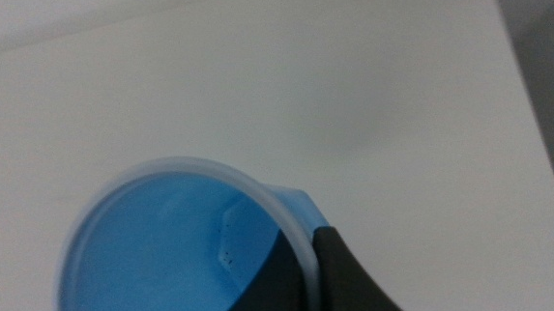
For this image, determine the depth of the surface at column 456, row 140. about 23.7 cm
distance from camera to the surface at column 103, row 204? about 23.1 cm
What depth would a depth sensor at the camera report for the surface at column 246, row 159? about 24.1 cm
